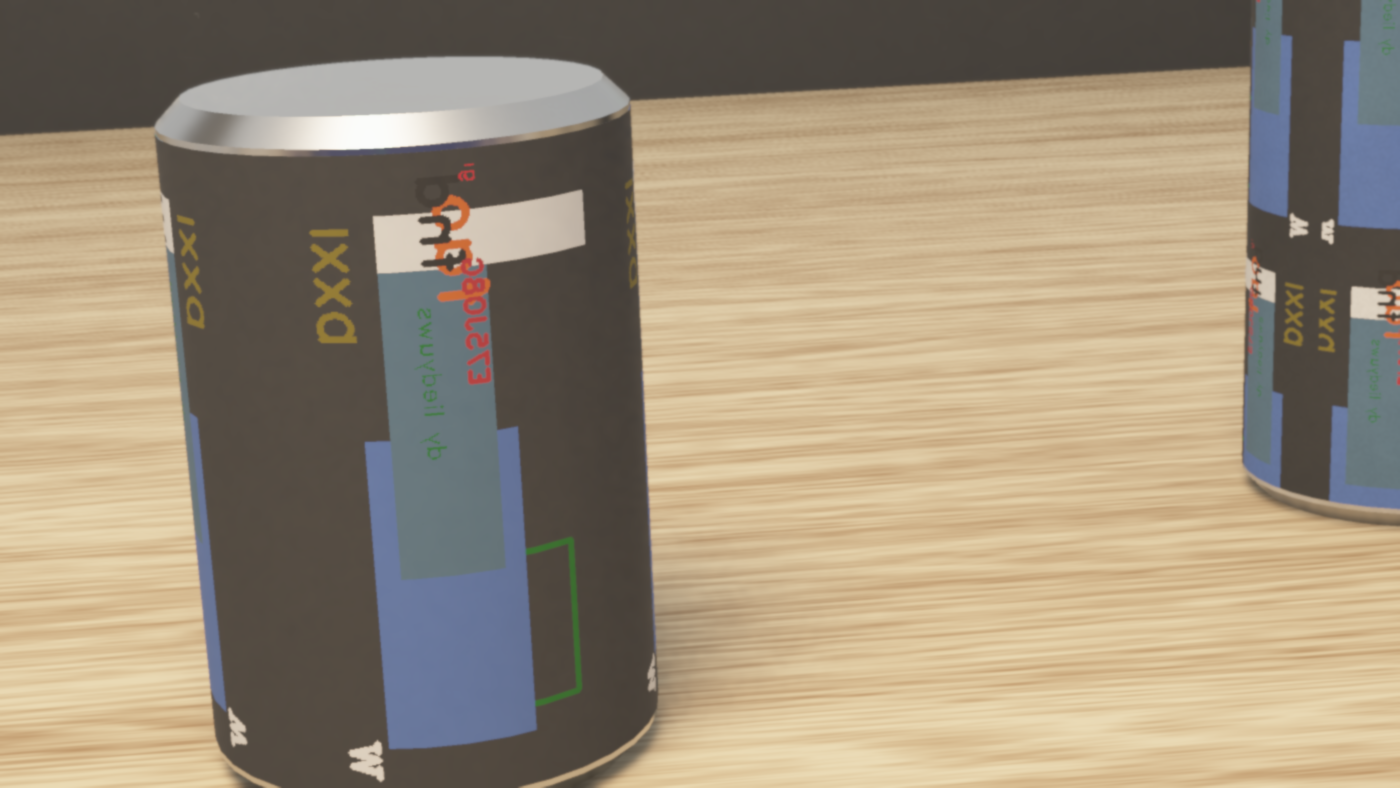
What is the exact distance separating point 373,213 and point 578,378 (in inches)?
1.65

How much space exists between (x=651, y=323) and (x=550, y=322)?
32.9 cm

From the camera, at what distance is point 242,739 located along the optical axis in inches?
14.71

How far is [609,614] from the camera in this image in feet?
1.219

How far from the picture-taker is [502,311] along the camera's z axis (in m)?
0.347

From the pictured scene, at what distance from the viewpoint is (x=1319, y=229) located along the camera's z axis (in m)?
0.472

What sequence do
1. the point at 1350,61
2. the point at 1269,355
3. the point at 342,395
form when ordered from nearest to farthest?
the point at 342,395, the point at 1350,61, the point at 1269,355

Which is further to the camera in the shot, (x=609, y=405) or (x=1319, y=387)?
(x=1319, y=387)

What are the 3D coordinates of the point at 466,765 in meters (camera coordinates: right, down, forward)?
(-0.036, 0.057, 0.362)

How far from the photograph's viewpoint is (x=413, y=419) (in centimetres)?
34.6

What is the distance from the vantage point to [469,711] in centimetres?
36.0

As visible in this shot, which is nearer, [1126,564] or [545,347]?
[545,347]

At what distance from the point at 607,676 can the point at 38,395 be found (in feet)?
1.002

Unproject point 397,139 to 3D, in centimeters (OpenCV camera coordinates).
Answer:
(-4.3, -3.6, 33.7)

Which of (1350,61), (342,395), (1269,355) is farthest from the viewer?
(1269,355)

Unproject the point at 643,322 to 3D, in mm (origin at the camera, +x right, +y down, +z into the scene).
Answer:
(-16, -21, 682)

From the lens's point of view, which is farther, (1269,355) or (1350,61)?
(1269,355)

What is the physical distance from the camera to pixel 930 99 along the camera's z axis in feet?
3.552

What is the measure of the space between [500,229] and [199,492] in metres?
0.068

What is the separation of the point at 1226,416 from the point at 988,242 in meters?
0.215

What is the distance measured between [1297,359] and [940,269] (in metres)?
0.258

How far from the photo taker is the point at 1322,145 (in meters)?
0.468

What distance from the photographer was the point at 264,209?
341mm
